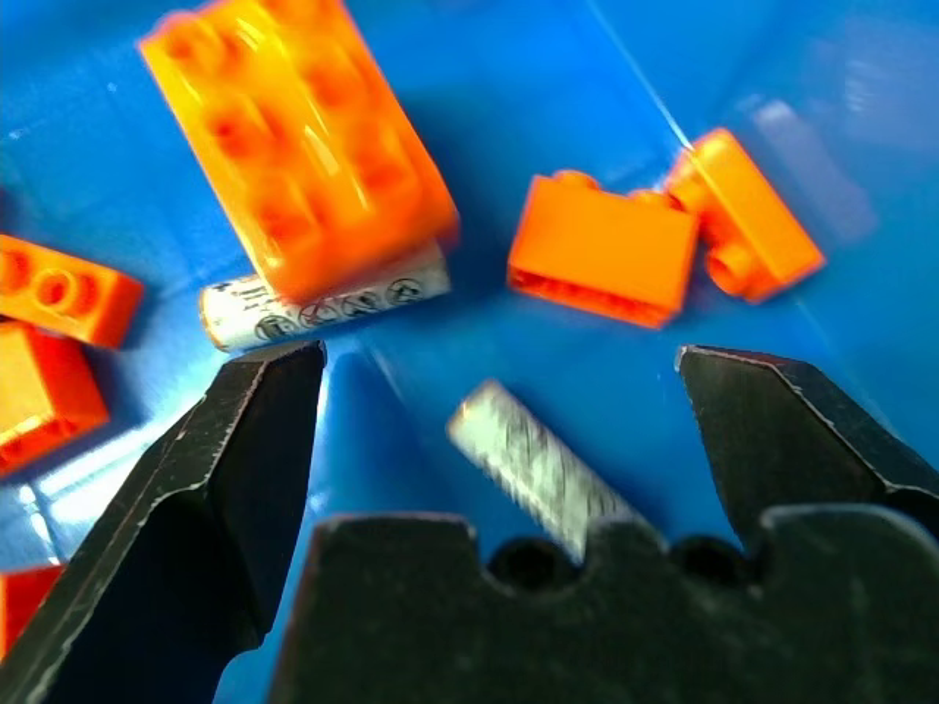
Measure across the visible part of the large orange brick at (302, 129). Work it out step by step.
True span ~ 3.2 cm
Opposite edges: (211, 180), (387, 83)
Span in the image = sqrt((387 - 211)**2 + (180 - 83)**2) = 201 px
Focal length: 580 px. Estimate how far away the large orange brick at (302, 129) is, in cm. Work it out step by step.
Depth = focal length * true span / span in the image = 580 * 3.2 / 201 = 9.2 cm
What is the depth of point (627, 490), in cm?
11.4
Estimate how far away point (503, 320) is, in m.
0.121
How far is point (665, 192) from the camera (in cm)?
12.2
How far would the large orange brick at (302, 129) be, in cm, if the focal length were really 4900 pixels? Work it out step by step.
Depth = focal length * true span / span in the image = 4900 * 3.2 / 201 = 78.0 cm
